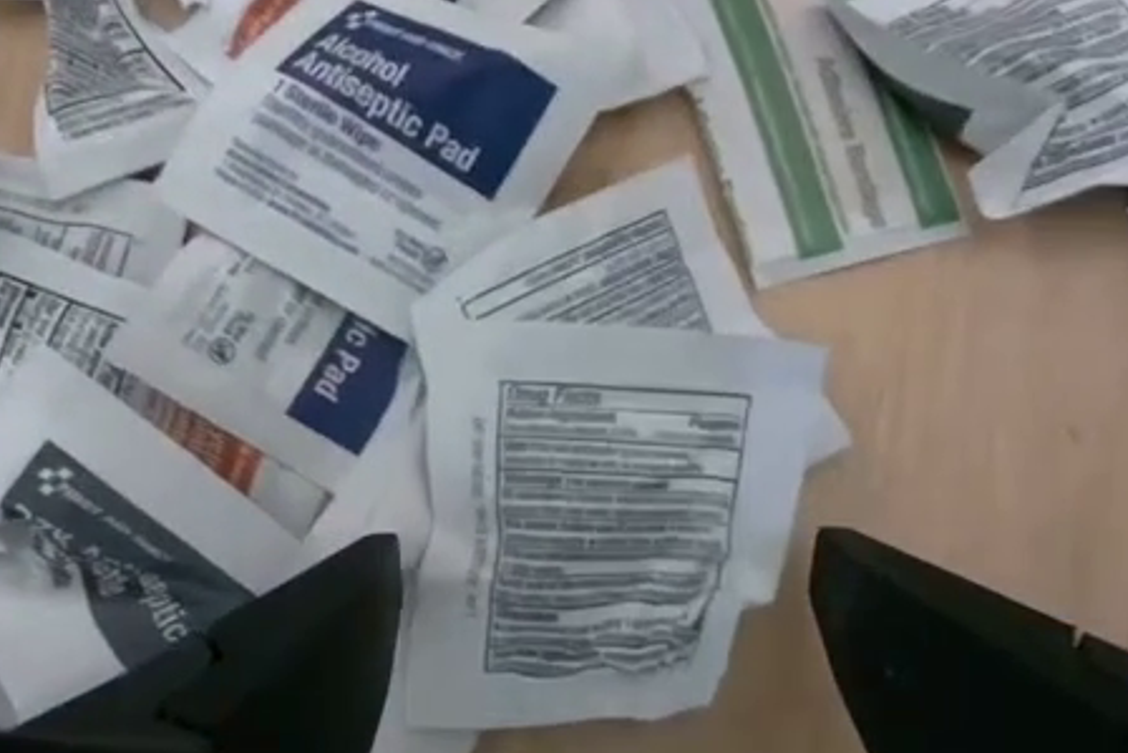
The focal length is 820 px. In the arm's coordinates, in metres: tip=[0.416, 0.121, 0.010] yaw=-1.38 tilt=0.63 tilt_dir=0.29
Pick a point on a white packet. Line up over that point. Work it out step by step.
White packet: pixel (610, 525)
Where the gripper would land: (605, 560)
Offset right in the picture ≈ 0.000 m
Offset up in the picture ≈ 0.005 m
Picture right, in the arm's axes = (cos(yaw), sin(yaw)) = (cos(-1.38), sin(-1.38)) = (0.190, -0.982)
Picture up, in the arm's axes = (-sin(yaw), cos(yaw)) = (0.982, 0.190)
Move = offset right × picture right + offset up × picture up = 0.000 × (0.190, -0.982) + 0.005 × (0.982, 0.190) = (0.005, 0.001) m
Goal = tip + move = (0.416, 0.121) + (0.005, 0.001) = (0.421, 0.122) m
Length of the move = √(0.005² + 0.001²) = 0.005 m
Lined up already (within 0.02 m)? 0.005 < 0.02, so yes
